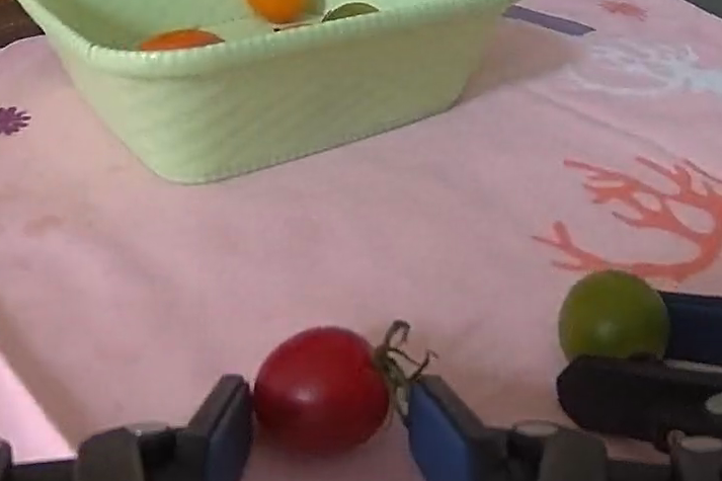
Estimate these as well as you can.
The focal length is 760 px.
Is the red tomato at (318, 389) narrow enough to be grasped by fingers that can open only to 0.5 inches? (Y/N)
N.

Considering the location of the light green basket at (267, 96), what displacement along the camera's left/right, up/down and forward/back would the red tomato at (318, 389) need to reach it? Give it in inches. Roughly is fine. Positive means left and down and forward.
(1, -3, 3)

